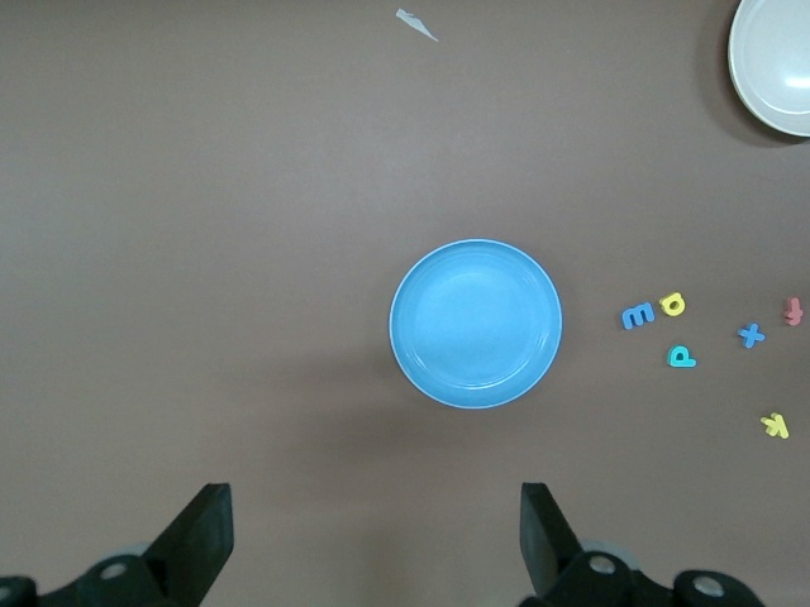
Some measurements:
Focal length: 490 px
left or right from the jaws to the blue plate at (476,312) = right
fingertip plane to the blue plate = 41.6 cm
